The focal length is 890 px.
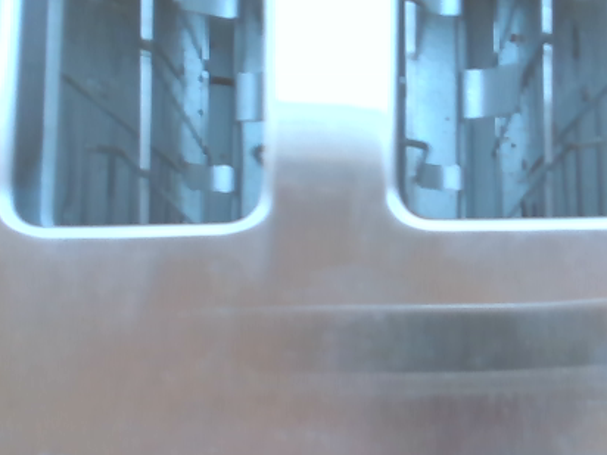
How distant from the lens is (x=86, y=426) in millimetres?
128

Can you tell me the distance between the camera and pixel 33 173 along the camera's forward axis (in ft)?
0.461

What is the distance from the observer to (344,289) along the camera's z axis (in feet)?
0.416

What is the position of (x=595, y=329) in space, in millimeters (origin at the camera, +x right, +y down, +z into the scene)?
(41, 14, 124)

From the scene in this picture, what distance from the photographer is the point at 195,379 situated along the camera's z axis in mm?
127

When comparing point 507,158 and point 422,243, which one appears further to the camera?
point 507,158

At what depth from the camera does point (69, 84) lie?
158 mm

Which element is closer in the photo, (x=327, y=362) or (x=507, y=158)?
(x=327, y=362)

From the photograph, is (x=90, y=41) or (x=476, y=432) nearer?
(x=476, y=432)

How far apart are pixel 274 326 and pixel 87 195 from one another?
56mm

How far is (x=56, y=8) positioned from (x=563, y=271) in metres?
0.091

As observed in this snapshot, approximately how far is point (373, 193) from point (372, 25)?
25mm

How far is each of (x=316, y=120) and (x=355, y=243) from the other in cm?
1.9

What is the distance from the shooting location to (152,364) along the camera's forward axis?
0.128 metres

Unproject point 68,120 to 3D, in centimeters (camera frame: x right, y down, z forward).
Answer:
(-4.0, -1.8, 15.7)

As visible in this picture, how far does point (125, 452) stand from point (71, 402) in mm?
10

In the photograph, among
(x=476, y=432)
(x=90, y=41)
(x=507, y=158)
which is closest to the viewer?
(x=476, y=432)

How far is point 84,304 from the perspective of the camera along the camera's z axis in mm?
129

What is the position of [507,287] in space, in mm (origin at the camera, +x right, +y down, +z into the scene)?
(29, 9, 125)

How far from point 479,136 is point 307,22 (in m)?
0.145

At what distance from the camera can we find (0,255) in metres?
0.131

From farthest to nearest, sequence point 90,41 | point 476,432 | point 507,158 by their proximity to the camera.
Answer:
point 507,158, point 90,41, point 476,432

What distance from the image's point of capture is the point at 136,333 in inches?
5.05
